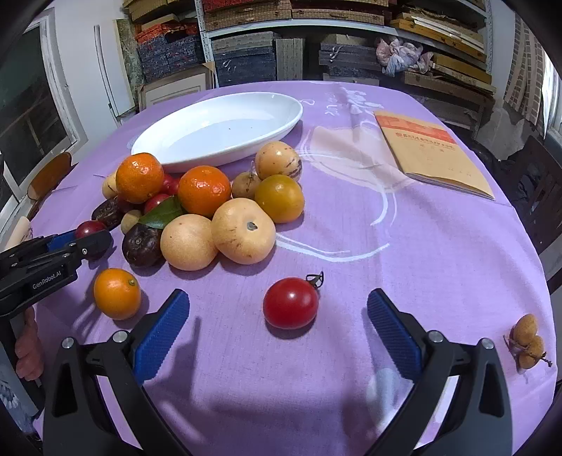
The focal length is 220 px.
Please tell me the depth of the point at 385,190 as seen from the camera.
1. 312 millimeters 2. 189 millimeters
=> 2
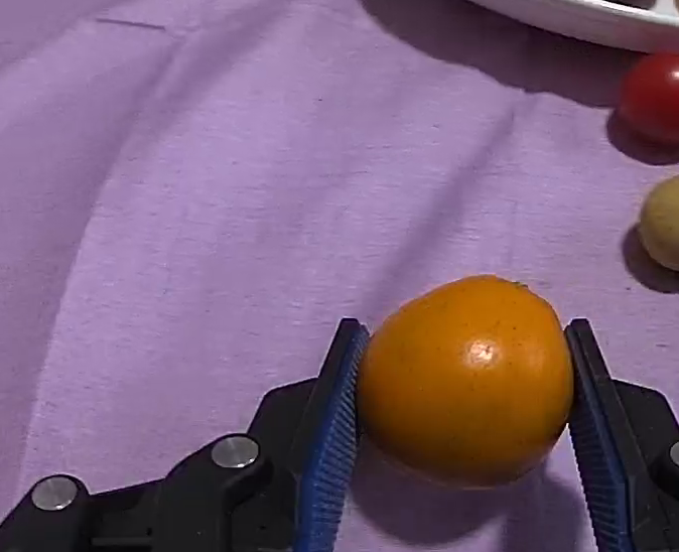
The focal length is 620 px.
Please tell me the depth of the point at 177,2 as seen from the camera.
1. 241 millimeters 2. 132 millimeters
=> 1
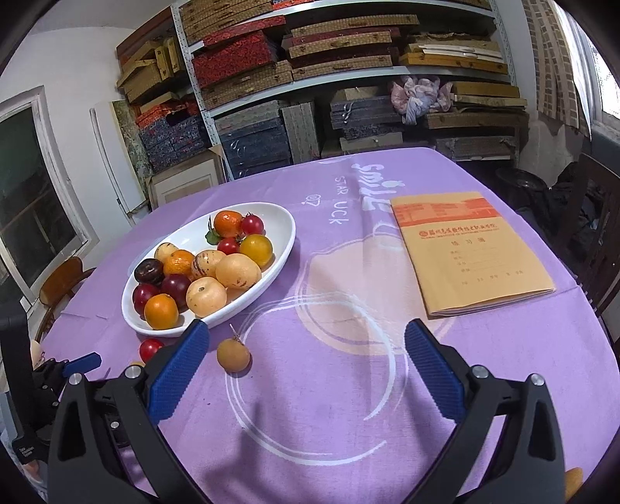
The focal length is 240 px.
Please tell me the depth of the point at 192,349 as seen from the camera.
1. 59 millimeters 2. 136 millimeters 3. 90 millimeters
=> 3
